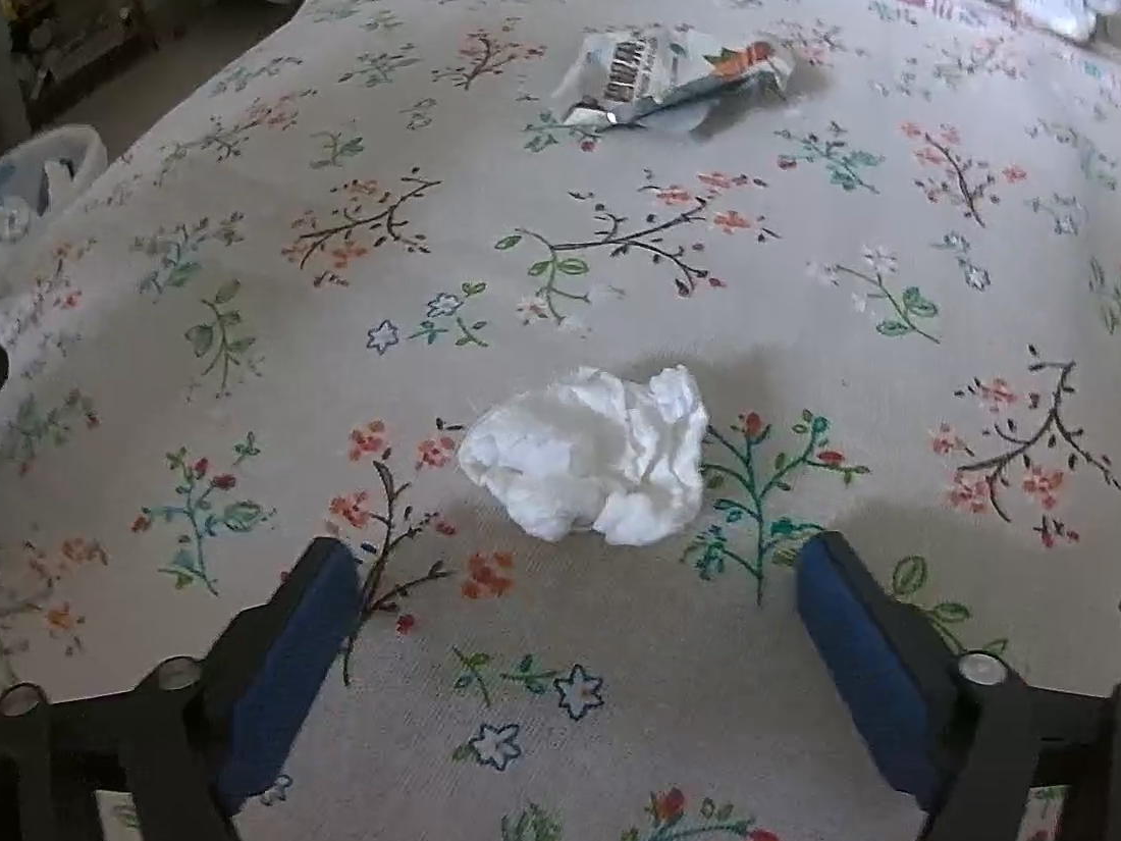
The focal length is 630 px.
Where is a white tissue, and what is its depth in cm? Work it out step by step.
Position in the image: (594, 451)
Endpoints: (458, 456), (699, 456)
Size in pixels = 699 - 458 = 241 px
Physical size ≈ 4.4 cm
Depth = focal length * physical size / size in pixels = 630 * 4.4 / 241 = 11.5 cm
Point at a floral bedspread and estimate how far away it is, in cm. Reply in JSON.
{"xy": [1008, 313], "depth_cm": 14.8}
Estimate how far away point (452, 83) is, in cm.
23.9
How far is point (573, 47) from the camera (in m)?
0.248
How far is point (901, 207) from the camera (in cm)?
17.8
